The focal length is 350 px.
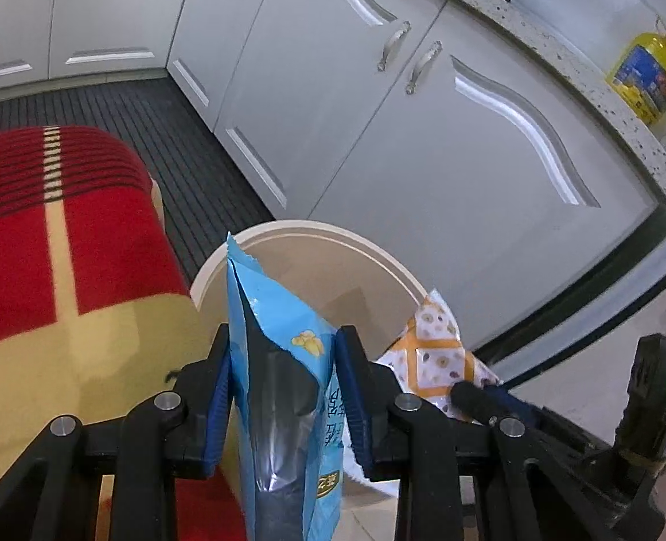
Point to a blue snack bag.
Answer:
(276,393)

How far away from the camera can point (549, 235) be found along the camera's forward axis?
465 millimetres

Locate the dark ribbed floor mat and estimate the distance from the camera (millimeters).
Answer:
(175, 146), 949 millimeters

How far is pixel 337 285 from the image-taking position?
1.351ft

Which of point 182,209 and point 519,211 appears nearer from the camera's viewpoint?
point 519,211

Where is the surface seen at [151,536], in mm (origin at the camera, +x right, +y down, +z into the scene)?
(-27, 45, 40)

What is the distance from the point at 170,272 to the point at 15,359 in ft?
0.321

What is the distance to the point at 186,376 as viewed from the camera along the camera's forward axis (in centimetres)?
8.4

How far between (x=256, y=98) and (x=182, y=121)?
377 millimetres

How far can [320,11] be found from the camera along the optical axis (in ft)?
1.930

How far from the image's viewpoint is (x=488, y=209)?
52.4 centimetres

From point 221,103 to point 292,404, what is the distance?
104.0 centimetres

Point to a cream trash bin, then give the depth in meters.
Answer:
(291,235), 0.343 meters

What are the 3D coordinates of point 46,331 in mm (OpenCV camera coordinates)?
(-129, 30, 121)

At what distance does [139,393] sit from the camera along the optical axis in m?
0.133

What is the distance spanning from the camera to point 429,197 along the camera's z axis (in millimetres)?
591

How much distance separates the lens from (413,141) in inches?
22.60

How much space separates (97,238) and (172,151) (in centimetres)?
91.0

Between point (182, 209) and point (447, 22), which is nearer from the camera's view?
point (447, 22)

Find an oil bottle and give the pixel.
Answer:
(646,71)

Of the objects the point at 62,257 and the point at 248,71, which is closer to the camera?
the point at 62,257
